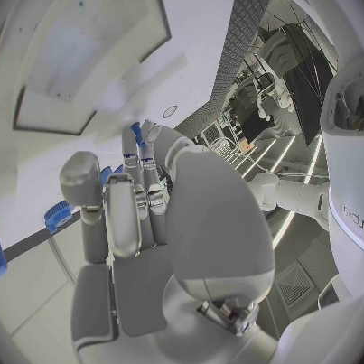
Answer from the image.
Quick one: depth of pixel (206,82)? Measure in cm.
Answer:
14.8
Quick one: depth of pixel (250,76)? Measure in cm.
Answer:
132.8
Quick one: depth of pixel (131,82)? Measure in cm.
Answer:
6.8
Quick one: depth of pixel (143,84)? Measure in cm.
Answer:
7.8
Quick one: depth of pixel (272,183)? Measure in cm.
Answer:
38.2
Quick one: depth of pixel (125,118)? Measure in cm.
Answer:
10.1
